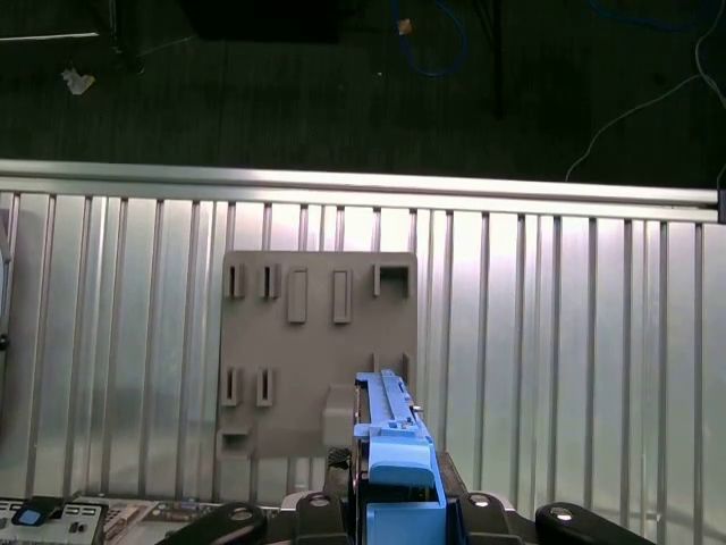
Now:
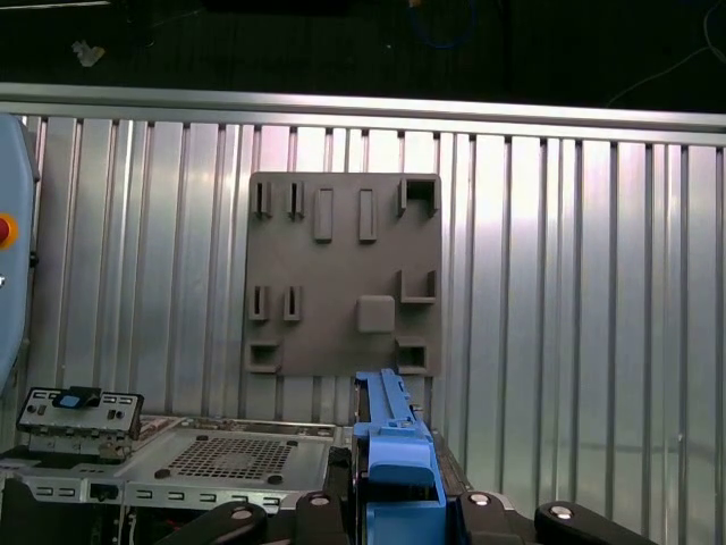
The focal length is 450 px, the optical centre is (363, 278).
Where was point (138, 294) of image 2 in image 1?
[112, 373]
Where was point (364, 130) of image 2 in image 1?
[340, 206]
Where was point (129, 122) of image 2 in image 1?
[103, 198]
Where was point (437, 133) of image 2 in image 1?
[413, 209]
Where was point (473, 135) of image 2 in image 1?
[450, 211]
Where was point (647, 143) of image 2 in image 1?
[625, 219]
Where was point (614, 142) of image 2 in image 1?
[592, 218]
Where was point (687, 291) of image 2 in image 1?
[666, 368]
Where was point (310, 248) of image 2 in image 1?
[283, 330]
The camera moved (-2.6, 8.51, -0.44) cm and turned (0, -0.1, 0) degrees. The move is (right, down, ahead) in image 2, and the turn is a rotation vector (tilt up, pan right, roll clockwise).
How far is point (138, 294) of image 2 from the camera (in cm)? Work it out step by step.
In image 1: (112, 373)
Lens distortion: small
With the camera's turn undone = (112, 373) rotated by (0, 0.1, 0) degrees = (113, 373)
Disparity in y = 373 - 294 = 79 px
Pixels from centre = 373 - 278 = 95 px
Depth = (focal length * move down - pixels from centre * move ahead) / disparity = (450 * 8.51 - 95 * (-0.44)) / 79 = (3829.5 - (-41.8)) / 79 = 3871.3 / 79 = 49.0 cm
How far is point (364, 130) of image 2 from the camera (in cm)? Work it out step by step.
In image 1: (340, 206)
Lens distortion: small
With the camera's turn undone = (340, 206) rotated by (0, 0.1, 0) degrees = (341, 206)
Disparity in y = 206 - 130 = 76 px
Pixels from centre = 206 - 278 = -72 px
Depth = (focal length * move down - pixels from centre * move ahead) / disparity = (450 * 8.51 - (-72) * (-0.44)) / 76 = (3829.5 - 31.68) / 76 = 3797.82 / 76 = 50.0 cm
